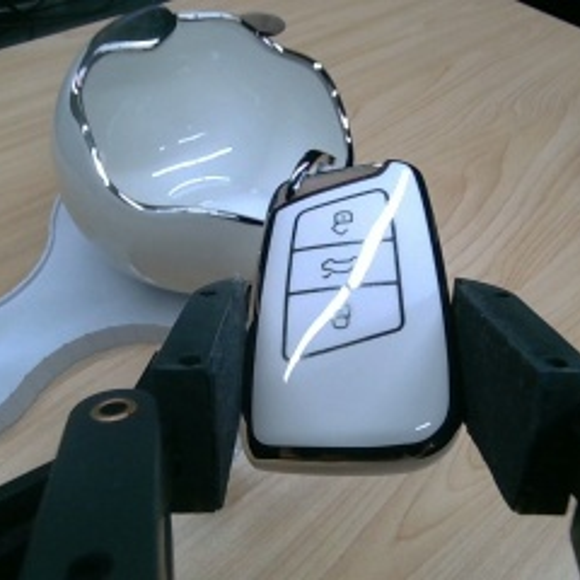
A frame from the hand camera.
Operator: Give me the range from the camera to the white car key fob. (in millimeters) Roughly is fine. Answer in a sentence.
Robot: In this image, the depth of the white car key fob is roughly 94 millimeters.
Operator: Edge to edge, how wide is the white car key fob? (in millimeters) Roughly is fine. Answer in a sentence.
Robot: The width across the white car key fob works out to 41 millimeters.
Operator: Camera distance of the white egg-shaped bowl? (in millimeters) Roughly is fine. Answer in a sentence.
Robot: The range from the camera to the white egg-shaped bowl is 271 millimeters.
